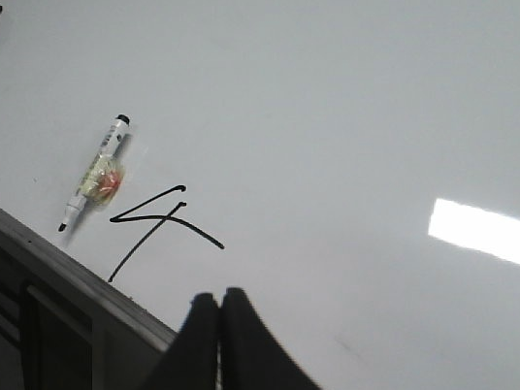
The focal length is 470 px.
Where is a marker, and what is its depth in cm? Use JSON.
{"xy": [117, 130], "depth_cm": 47.1}
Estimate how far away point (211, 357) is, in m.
0.08
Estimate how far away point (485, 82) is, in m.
0.37
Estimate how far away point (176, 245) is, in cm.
41.0
